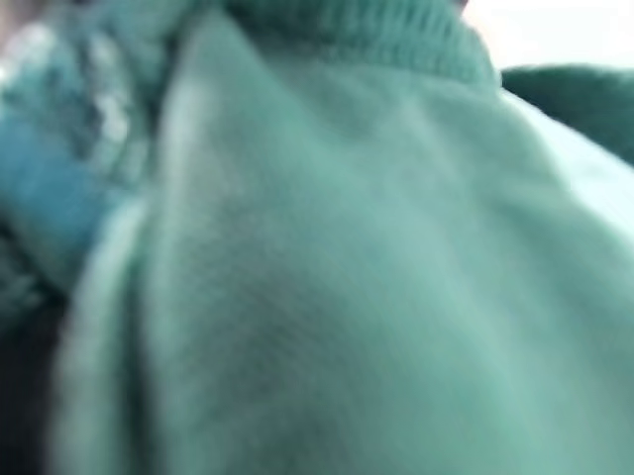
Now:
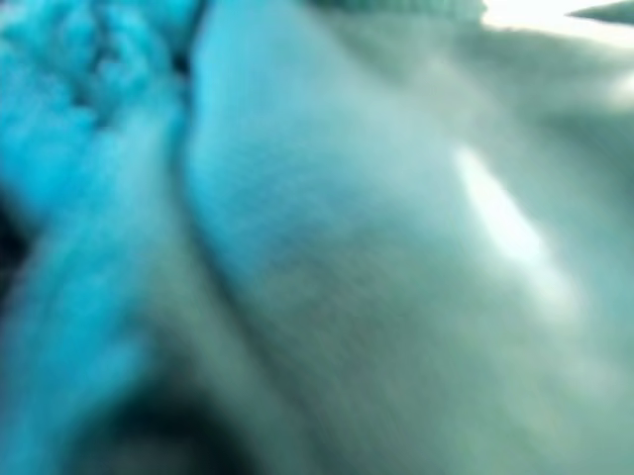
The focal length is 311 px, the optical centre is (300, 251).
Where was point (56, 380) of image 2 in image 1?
out of view
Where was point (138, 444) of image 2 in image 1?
out of view
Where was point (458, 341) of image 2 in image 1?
out of view
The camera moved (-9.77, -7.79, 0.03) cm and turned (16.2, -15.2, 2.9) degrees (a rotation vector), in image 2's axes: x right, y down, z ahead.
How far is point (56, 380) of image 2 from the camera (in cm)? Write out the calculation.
In image 1: out of view, so can't triangulate
Estimated depth ≈ 5.4 cm
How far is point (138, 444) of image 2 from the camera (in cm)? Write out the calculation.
In image 1: out of view, so can't triangulate
Estimated depth ≈ 5.2 cm
